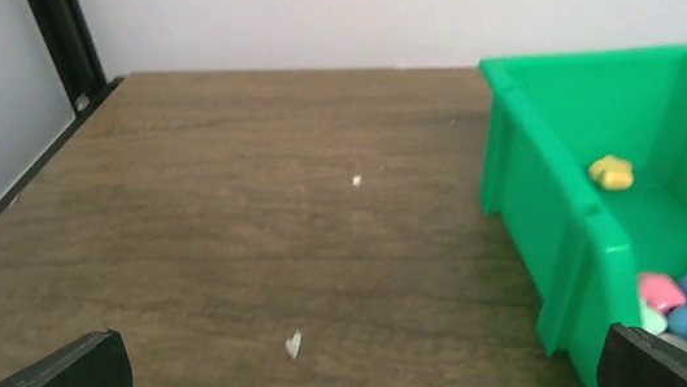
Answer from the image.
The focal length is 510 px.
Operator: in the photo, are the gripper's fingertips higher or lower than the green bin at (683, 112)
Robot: lower
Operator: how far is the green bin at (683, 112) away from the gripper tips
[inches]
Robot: 10.2 inches
